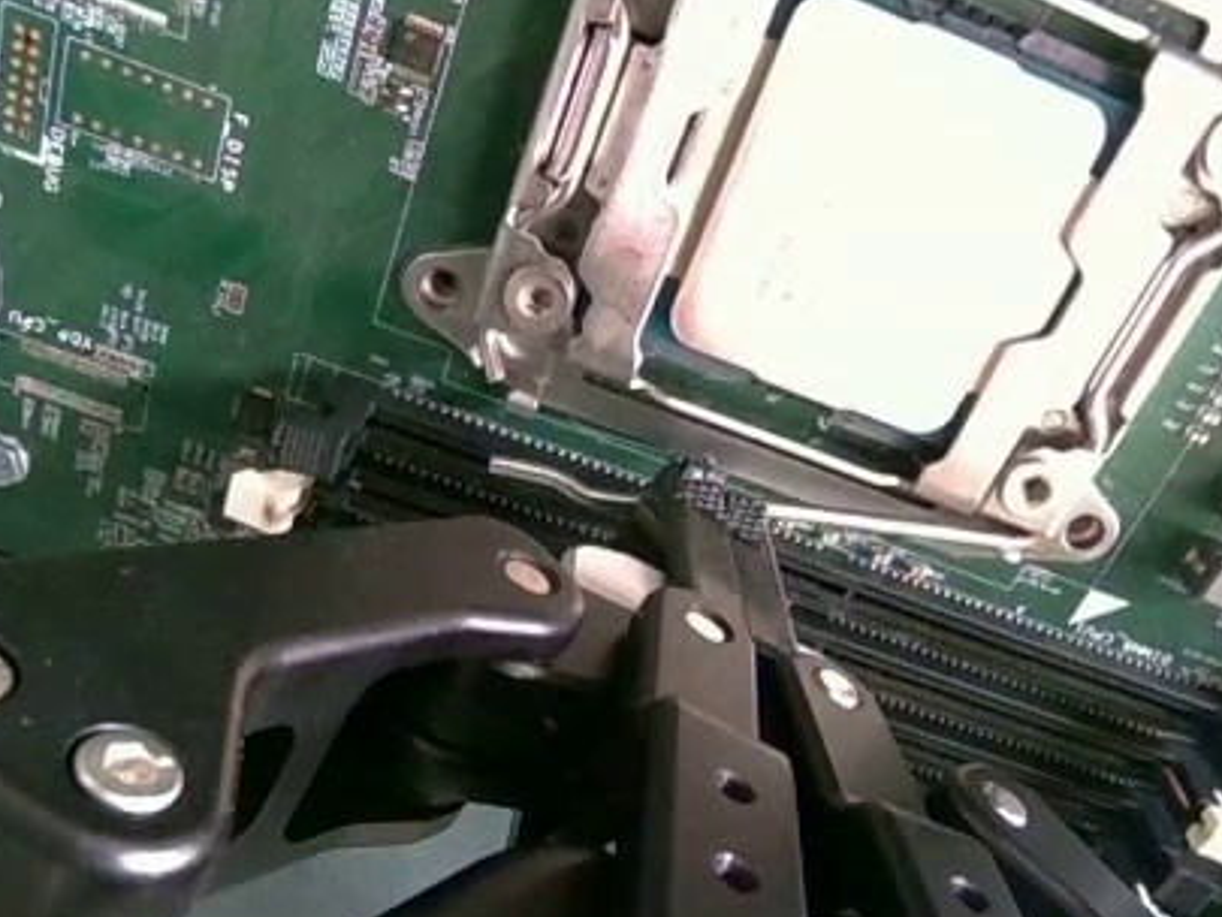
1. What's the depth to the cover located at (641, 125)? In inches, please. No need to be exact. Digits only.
5
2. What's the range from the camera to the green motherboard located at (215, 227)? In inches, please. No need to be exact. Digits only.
6
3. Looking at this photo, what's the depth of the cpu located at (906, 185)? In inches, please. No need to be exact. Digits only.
5
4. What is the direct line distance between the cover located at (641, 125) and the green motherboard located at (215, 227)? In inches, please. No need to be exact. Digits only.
2
